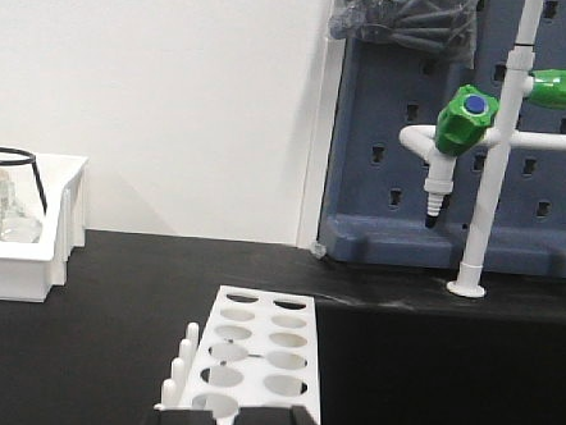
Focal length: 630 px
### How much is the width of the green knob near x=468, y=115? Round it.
about 4 cm

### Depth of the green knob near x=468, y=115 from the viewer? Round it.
about 51 cm

